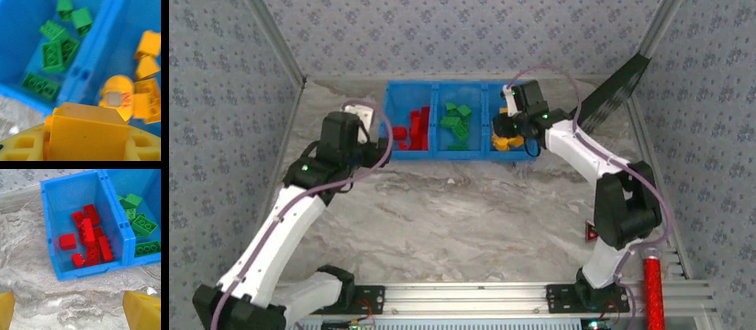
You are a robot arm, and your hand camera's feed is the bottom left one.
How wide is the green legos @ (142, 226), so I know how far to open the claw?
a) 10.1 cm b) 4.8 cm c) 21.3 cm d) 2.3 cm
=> b
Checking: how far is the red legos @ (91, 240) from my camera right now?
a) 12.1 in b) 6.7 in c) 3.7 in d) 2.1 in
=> a
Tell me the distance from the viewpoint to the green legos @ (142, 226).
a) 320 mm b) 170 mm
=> a
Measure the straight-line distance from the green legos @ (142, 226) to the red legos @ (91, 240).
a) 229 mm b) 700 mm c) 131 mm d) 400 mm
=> c
